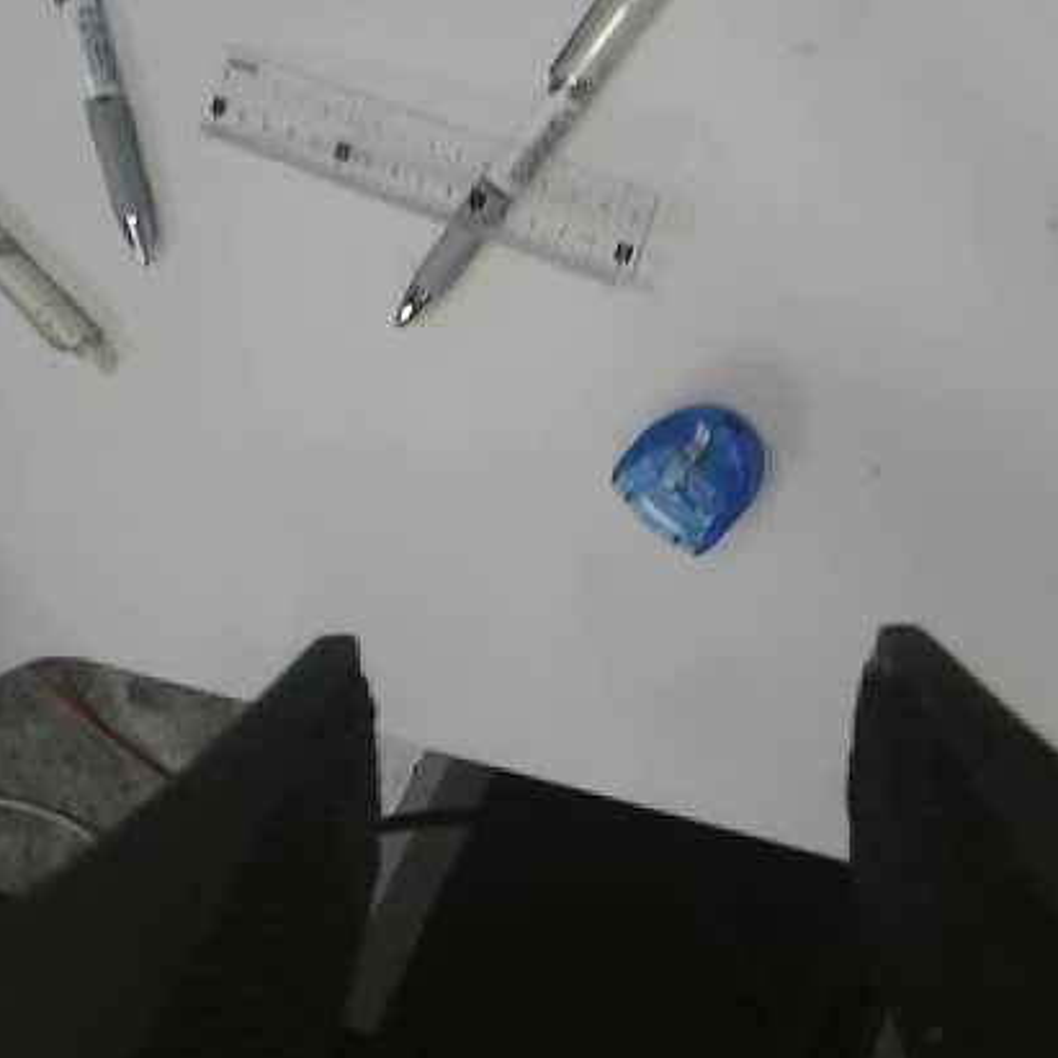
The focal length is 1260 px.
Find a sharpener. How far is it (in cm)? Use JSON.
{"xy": [688, 480], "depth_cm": 35.4}
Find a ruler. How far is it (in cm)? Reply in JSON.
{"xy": [436, 163], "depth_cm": 38.5}
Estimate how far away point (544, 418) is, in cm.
38.6
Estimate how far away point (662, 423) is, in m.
0.36
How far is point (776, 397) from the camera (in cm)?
36.3
